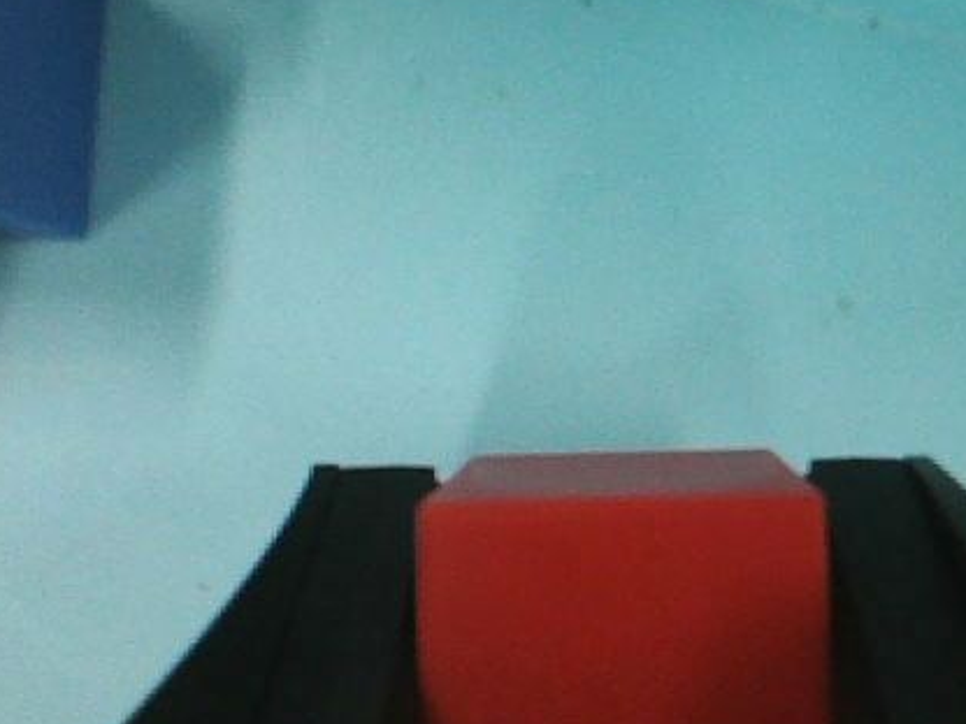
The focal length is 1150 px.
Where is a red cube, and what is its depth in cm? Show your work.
Location: (625, 604)
Edge pixels: (419, 638), (827, 638)
Span in pixels = 827 - 419 = 408 px
Physical span ≈ 3.2 cm
Distance from the camera = focal length * physical span / span in pixels = 1150 * 3.2 / 408 = 9.0 cm
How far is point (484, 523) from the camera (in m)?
0.090
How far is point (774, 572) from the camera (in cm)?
9.1
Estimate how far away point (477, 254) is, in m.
0.161
